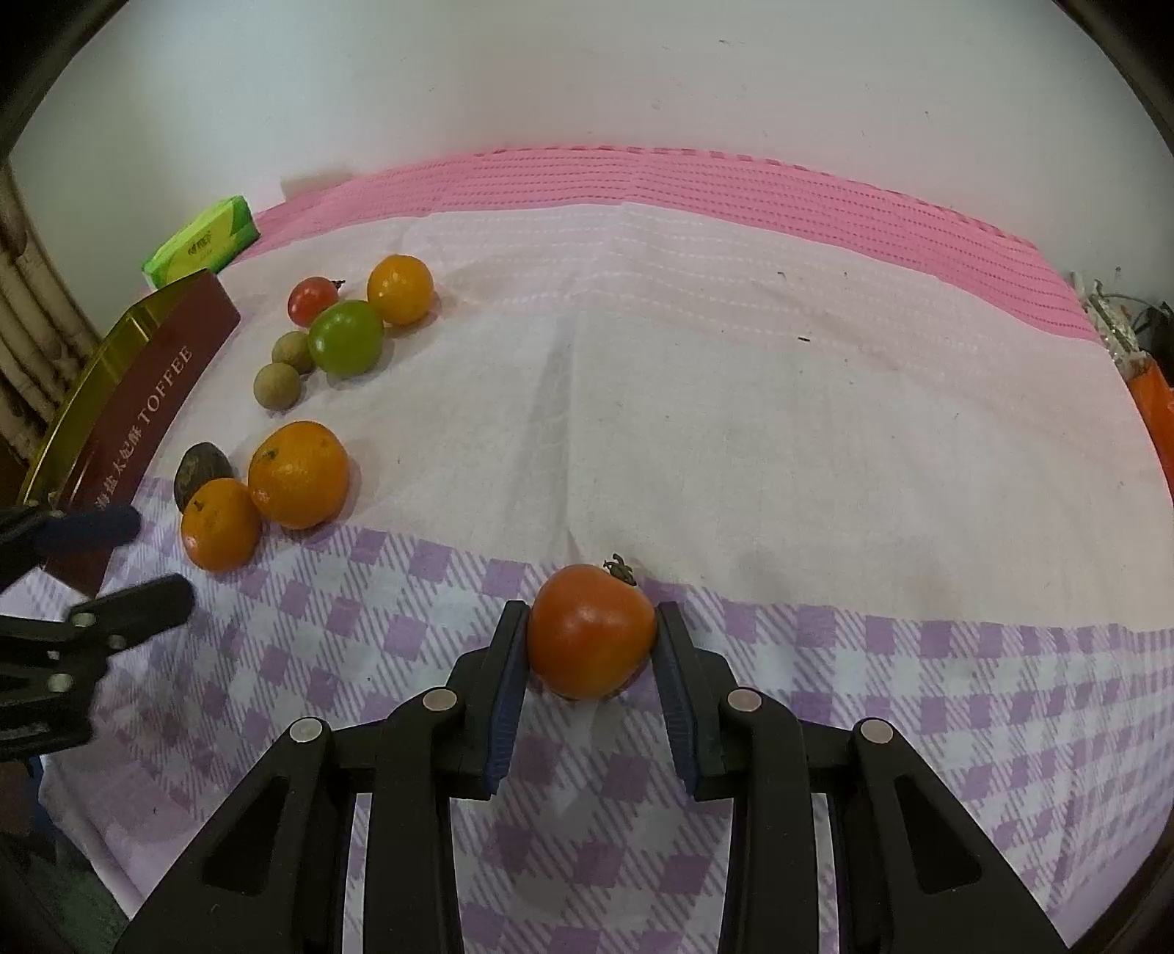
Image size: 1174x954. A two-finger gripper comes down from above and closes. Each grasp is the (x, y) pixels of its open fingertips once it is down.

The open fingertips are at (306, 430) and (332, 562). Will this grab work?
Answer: Yes

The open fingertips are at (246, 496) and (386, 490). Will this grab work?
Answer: No

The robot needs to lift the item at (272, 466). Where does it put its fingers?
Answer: [[321, 420], [336, 563]]

